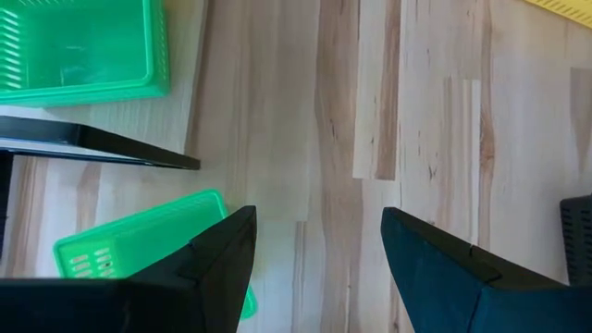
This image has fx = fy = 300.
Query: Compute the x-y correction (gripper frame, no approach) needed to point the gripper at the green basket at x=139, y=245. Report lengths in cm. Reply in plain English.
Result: Aligning the claw with the green basket at x=139, y=245 in gripper coordinates takes 17.5 cm to the left and 12.4 cm down.
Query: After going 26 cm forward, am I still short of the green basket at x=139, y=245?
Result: no
